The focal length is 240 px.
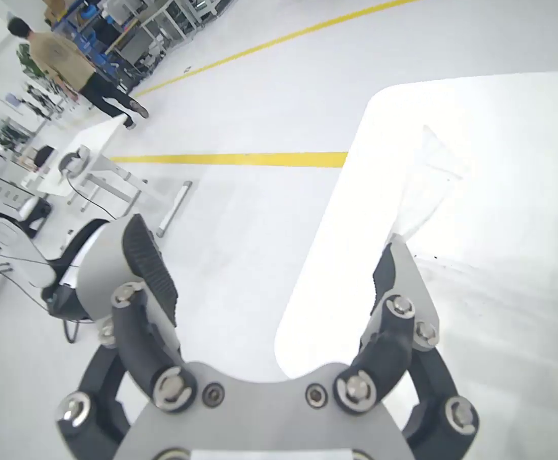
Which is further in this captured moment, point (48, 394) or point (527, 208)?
point (48, 394)

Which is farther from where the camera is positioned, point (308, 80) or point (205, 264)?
point (308, 80)

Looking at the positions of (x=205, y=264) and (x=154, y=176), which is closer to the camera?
(x=205, y=264)

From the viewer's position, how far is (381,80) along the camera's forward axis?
136.9 cm

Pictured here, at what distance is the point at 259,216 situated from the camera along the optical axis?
1.34 metres

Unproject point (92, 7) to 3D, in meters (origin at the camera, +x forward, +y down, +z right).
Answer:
(3.829, -4.084, -3.418)

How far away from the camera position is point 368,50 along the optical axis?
1.55 metres

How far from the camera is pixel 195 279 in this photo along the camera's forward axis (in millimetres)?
1352

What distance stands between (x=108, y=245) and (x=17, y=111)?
22.948 ft

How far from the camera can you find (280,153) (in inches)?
58.65

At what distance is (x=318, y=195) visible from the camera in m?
1.22

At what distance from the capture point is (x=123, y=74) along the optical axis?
4.13 meters

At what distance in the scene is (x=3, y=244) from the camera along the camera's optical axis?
1.17 m

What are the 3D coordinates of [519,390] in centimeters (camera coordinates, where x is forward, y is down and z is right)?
(24.2, 16.9, 25.3)

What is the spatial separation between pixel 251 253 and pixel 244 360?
1.613 ft

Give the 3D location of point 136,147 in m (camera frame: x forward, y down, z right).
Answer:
(2.732, -0.974, -1.686)

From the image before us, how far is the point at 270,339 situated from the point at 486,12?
2071 mm

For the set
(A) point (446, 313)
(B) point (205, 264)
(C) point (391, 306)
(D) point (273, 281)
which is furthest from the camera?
(B) point (205, 264)

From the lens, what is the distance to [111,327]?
0.08m

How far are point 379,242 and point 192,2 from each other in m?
5.31

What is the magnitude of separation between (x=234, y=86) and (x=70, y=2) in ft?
15.04

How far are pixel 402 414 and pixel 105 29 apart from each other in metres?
6.14

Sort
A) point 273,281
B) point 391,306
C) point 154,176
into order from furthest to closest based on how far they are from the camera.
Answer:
point 154,176 → point 273,281 → point 391,306
